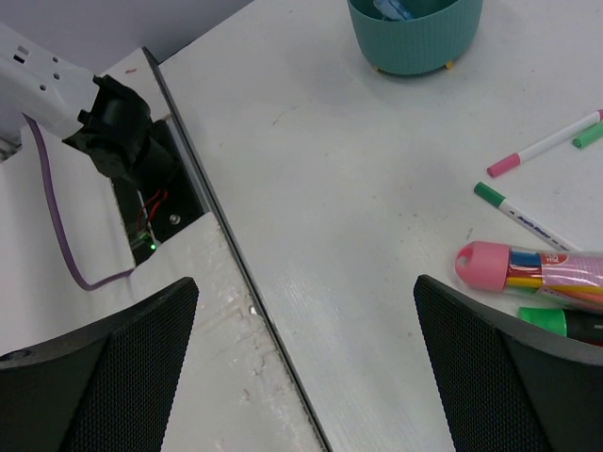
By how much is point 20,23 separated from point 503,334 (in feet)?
2.435

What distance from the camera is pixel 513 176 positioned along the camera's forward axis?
0.373 meters

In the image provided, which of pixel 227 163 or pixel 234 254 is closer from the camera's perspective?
pixel 234 254

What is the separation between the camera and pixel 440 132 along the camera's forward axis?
0.418 metres

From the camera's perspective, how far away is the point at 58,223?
0.535 metres

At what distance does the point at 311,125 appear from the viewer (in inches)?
18.83

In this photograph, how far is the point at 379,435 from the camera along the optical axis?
12.66 inches

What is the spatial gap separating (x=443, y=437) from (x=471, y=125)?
315 mm

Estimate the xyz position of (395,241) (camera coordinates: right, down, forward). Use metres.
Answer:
(0.090, 0.010, 0.385)

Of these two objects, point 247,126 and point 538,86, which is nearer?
point 538,86

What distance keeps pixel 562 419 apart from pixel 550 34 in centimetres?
50.3

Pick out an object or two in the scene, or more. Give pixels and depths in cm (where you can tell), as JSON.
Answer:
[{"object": "green highlighter", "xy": [546, 322]}, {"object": "organiser", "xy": [391, 9]}, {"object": "raised lip", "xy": [247, 270], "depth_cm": 42.6}]

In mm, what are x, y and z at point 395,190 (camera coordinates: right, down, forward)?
(95, -45, 407)

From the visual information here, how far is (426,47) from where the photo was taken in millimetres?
401

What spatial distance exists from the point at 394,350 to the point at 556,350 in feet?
0.941

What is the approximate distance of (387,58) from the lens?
43.1 centimetres

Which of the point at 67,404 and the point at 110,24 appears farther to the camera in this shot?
the point at 110,24

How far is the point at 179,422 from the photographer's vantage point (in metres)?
0.373
